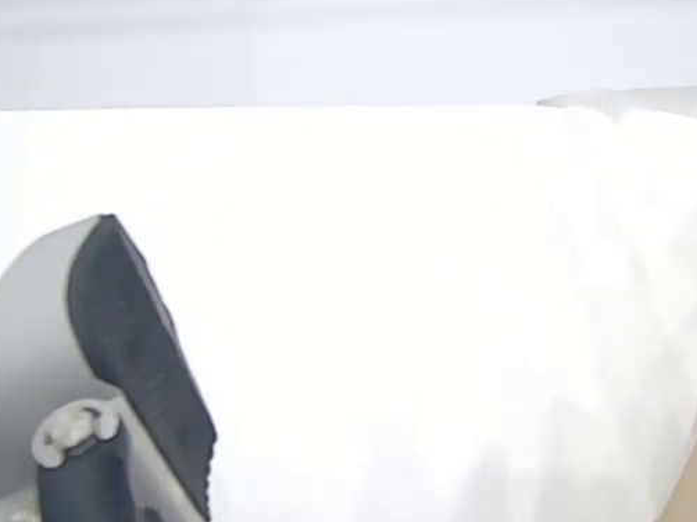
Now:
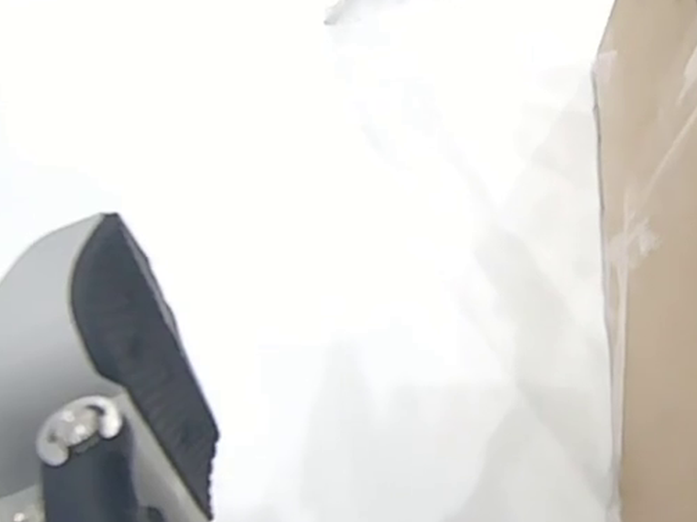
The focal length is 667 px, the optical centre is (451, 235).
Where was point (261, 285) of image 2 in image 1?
[443, 451]
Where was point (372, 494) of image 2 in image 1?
out of view
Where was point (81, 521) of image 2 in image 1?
on the gripper
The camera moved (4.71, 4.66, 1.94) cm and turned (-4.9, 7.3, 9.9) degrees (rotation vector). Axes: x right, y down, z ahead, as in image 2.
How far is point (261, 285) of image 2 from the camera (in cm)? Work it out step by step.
Match in image 1: (443, 451)
Lens distortion: small
With the camera's turn undone = (443, 451) rotated by (4.9, -7.3, -9.9) degrees = (391, 396)
Parallax in x = 391 - 261 = 130 px
Pixels from centre = 391 - 451 = -60 px
Depth = (focal length * move right - pixels from centre * move ahead) / parallax = (667 * 4.71 - (-60) * 1.94) / 130 = (3141.57 - (-116.4)) / 130 = 3257.97 / 130 = 25.1 cm
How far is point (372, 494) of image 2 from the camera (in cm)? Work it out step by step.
Match in image 1: out of view, so can't triangulate
Depth by eye ≈ 21.2 cm
